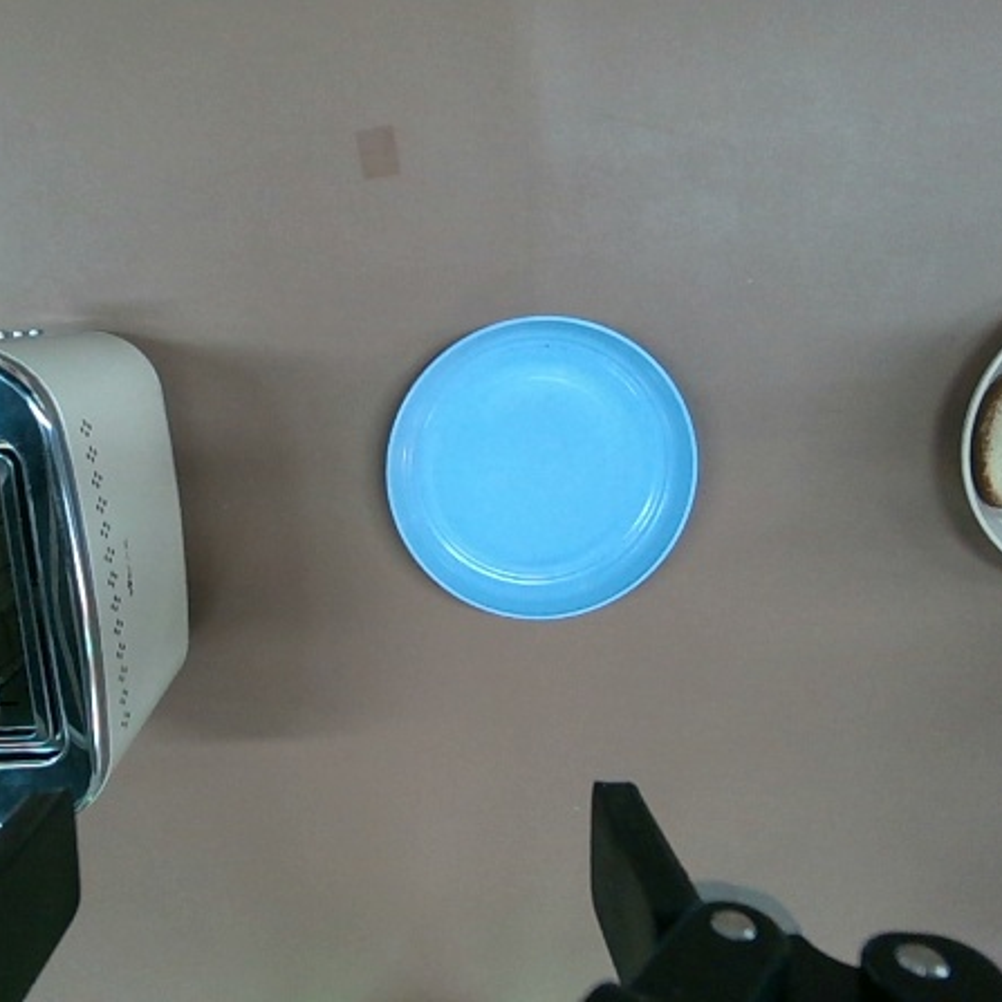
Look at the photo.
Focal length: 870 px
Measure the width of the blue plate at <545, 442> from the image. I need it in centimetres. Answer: The blue plate at <545, 442>: about 19.8 centimetres.
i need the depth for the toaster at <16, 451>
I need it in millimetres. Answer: About 399 millimetres.
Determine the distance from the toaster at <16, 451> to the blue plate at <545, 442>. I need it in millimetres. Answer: roughly 322 millimetres
